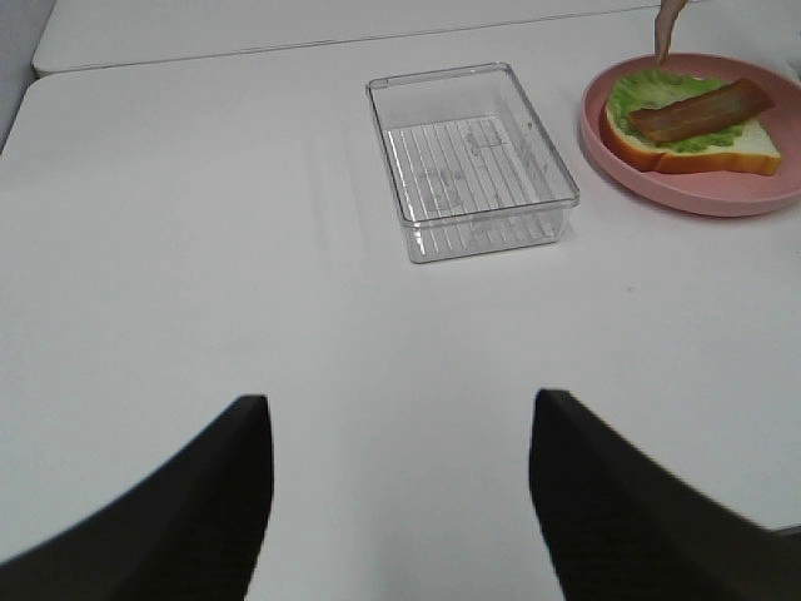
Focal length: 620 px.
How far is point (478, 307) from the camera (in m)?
0.448
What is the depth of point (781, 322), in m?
0.433
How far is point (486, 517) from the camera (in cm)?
34.9
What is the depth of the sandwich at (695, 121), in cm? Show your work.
Physical size ~ 13.3 cm
Opposite edges: (601, 120), (760, 122)
Apparent size = sqrt((760 - 601)**2 + (122 - 120)**2) = 159 px
Distance = focal length * physical size / apparent size = 620 * 13.3 / 159 = 51.9 cm
